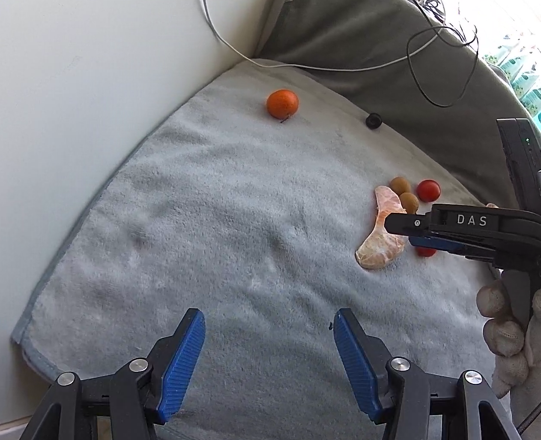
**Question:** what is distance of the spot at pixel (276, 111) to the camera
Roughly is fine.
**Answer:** roughly 288 mm

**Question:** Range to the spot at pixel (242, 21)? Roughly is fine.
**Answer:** roughly 276 mm

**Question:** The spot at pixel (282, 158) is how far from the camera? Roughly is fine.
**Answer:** roughly 268 mm

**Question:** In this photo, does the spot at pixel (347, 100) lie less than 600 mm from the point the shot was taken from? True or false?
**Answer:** true

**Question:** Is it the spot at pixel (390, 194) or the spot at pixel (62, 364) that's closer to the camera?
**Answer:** the spot at pixel (62, 364)

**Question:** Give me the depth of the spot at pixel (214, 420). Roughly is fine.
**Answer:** roughly 138 mm

